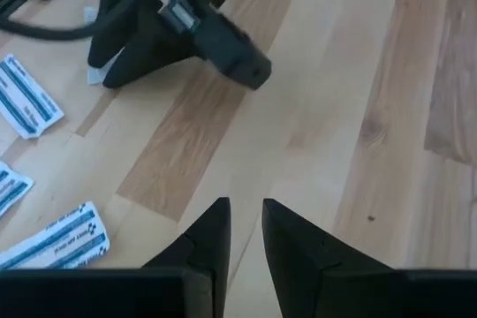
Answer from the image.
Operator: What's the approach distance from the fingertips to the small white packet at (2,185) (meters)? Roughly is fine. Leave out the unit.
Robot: 0.07
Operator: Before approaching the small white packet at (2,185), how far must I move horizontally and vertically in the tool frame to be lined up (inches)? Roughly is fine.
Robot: 6 left, 1 down
